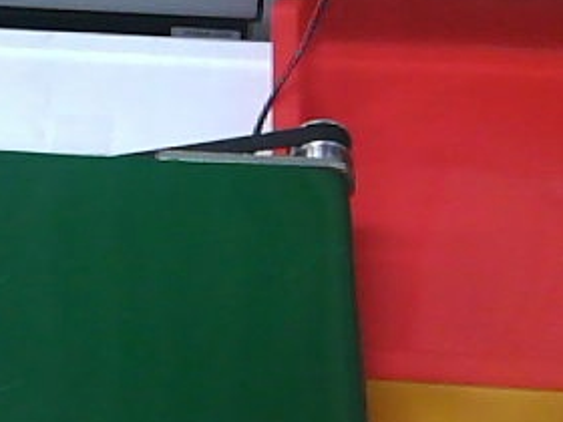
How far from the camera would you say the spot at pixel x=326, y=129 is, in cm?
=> Roughly 41.7 centimetres from the viewpoint.
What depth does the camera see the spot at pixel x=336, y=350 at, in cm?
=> Estimated at 34.5 centimetres.
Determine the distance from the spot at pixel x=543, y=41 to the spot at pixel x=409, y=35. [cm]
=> About 7.1 centimetres.
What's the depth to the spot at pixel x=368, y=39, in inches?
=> Roughly 22.0 inches from the viewpoint.
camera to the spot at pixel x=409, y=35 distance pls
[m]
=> Depth: 0.560 metres.
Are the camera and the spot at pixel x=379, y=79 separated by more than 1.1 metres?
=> no
